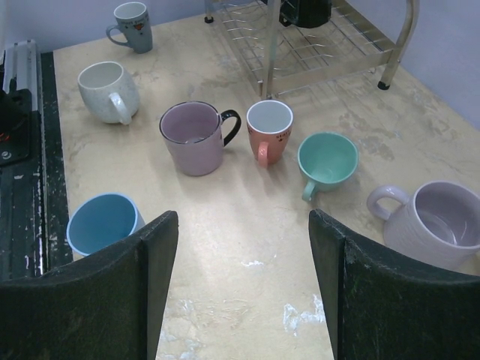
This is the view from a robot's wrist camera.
Would you say the gripper sits to the left of the pale green mug at (x=327, y=154)? Answer yes or no. yes
In comparison with the white mug at (x=109, y=91), is the pale green mug at (x=327, y=154) positioned left or right in the photo? right
Relative position in the image: is the blue mug at (x=107, y=217) right or left of the pale green mug at (x=327, y=154)? left
From the white mug at (x=109, y=91), is the blue mug at (x=107, y=217) down or up in the frame? down
Moving 600 millimeters along the pointing direction, do the gripper's fingertips undershoot the pale green mug at (x=327, y=154)? Answer yes or no. no
